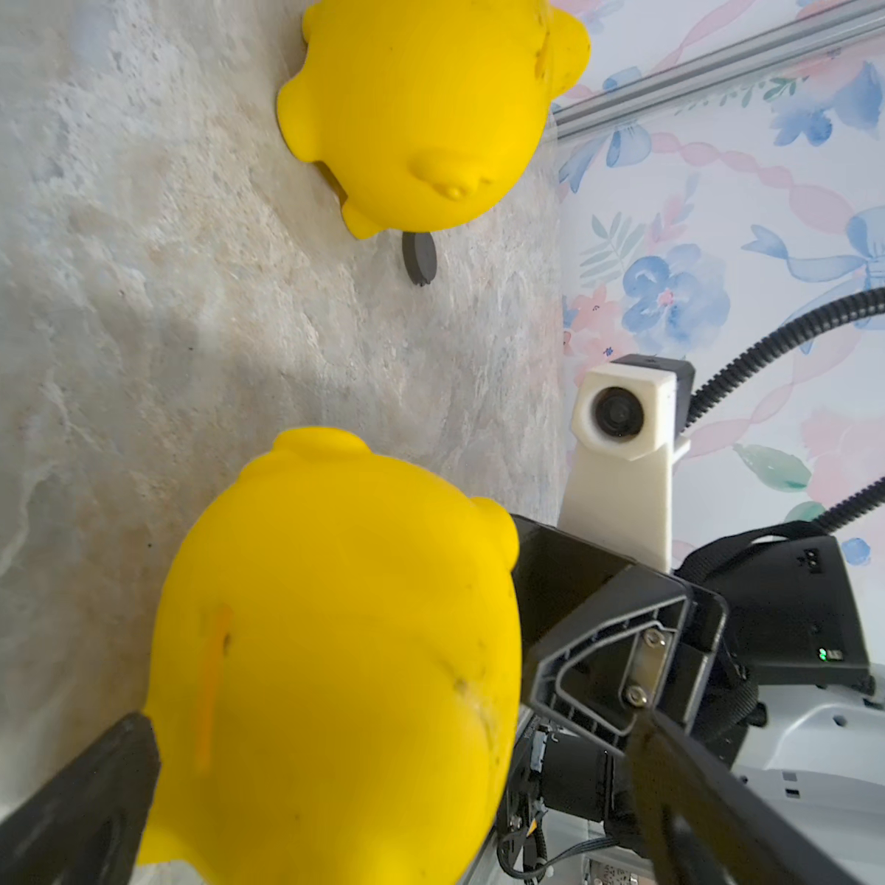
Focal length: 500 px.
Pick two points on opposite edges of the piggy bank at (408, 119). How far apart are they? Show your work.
Actual size ≈ 10.7 cm
Opposite edges: (278, 119), (546, 119)
Size in pixels = 546 - 278 = 268 px
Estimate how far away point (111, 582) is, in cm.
13.7
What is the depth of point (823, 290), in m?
0.61
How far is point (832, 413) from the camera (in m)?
0.61
